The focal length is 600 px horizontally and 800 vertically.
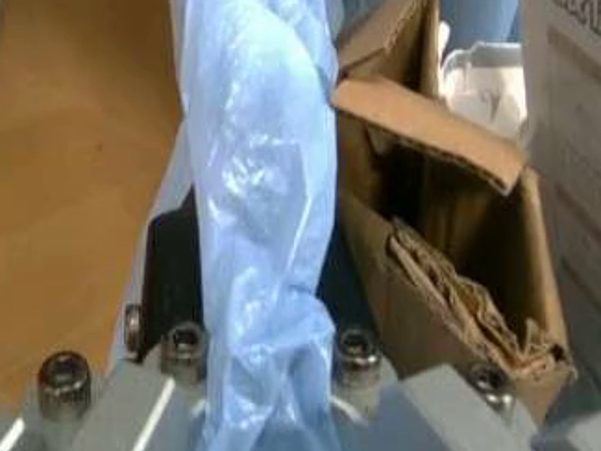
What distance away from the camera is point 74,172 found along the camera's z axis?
90.7cm

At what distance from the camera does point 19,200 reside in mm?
836

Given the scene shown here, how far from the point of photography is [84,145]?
0.934 metres

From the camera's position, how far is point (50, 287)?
0.822m

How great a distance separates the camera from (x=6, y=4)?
3.083 feet

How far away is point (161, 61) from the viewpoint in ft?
3.593

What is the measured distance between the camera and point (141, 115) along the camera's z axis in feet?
3.351
